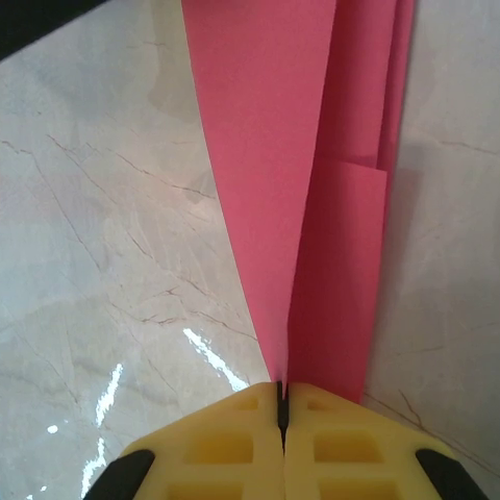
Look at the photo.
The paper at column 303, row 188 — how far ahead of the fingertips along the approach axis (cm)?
1.4 centimetres

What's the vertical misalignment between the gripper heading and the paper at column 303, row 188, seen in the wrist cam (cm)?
up: 4.7 centimetres

